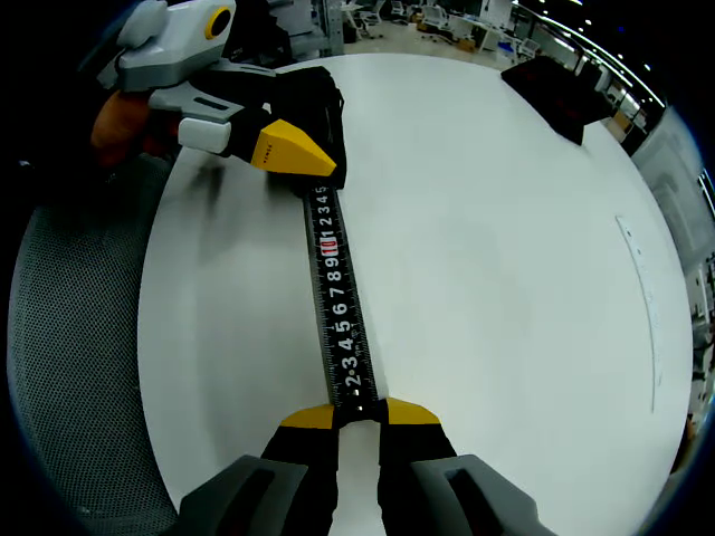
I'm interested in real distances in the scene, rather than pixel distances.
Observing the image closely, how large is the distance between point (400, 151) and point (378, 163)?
2.7 cm

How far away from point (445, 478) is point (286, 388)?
107 mm

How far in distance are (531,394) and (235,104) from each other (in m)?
0.276

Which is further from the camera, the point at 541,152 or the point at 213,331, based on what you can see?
the point at 541,152

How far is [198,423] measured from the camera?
0.386 ft

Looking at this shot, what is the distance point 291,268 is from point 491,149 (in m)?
0.223

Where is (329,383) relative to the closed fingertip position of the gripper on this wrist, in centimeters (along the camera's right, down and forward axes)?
(-1.9, -1.2, -1.4)

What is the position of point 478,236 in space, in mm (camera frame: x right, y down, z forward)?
(87, -35, 155)

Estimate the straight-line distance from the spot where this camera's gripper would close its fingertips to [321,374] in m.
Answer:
0.028

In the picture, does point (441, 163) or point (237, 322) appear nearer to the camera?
point (237, 322)

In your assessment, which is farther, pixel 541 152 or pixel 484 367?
pixel 541 152

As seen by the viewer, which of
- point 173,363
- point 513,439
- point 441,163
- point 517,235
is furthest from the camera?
point 441,163

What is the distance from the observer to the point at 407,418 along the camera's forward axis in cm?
8.5

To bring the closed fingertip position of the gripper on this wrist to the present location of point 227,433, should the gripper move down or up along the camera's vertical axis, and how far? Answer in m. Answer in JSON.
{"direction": "down", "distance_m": 0.038}

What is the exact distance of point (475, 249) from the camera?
0.152 meters

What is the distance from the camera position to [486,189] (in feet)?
0.553

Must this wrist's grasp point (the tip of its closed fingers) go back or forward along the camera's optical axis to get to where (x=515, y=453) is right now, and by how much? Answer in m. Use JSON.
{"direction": "back", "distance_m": 0.019}

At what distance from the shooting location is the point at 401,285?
0.478 ft

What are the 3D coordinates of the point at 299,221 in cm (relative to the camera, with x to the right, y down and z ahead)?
(-4.3, -4.6, 16.4)

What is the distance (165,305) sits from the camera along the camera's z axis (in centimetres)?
14.6

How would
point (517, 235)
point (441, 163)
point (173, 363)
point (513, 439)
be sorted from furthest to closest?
point (441, 163) > point (517, 235) > point (173, 363) > point (513, 439)

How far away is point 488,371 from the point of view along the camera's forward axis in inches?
4.99

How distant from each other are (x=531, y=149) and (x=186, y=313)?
15.12 inches

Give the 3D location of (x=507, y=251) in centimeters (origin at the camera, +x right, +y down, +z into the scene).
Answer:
(11.1, -2.4, 15.1)

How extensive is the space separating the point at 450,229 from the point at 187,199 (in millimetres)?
246

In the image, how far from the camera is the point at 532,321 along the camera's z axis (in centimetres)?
13.5

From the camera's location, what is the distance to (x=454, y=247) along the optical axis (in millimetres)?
153
